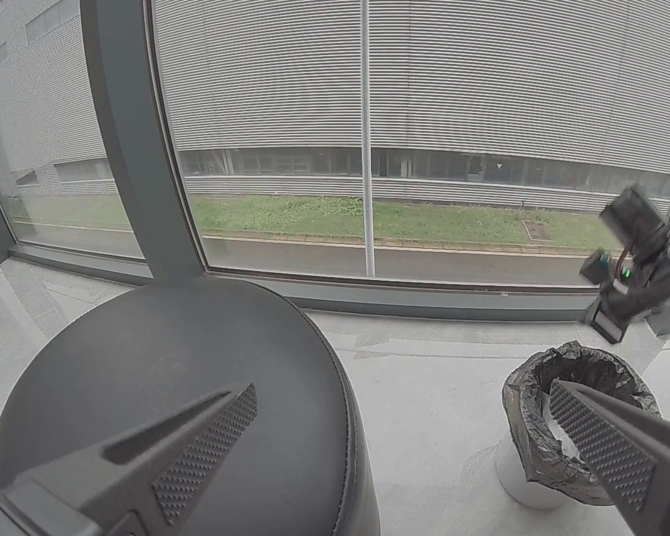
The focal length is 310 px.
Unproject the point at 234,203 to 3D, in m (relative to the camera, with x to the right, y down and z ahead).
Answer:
(-0.286, -0.177, 0.868)

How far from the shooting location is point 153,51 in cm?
63.6

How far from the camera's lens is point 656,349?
0.573 m

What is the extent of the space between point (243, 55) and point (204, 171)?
335mm

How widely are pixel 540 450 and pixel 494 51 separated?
71.2 cm

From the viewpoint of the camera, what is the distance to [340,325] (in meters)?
0.852

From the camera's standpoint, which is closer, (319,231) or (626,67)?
(626,67)

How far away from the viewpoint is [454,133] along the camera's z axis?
0.617 metres

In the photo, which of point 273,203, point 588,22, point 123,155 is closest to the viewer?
point 588,22

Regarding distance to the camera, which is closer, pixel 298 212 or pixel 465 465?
pixel 465 465

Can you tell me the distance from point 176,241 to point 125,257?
0.413 metres

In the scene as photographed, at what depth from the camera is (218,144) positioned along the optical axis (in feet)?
2.539

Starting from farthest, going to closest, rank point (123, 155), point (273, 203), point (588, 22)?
1. point (273, 203)
2. point (123, 155)
3. point (588, 22)

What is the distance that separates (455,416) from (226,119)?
872mm

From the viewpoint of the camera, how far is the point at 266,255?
0.951 m

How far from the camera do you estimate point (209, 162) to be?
2.664ft

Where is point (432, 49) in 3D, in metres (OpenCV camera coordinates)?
(0.184, -0.449, 0.523)

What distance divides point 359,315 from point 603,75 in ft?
2.830

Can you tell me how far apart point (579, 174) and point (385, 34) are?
0.565 m

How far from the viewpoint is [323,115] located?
66.8 centimetres

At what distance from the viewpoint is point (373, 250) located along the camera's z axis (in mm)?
850

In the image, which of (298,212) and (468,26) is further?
(298,212)

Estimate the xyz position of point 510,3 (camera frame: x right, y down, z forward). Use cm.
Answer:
(32.7, -52.8, 42.0)
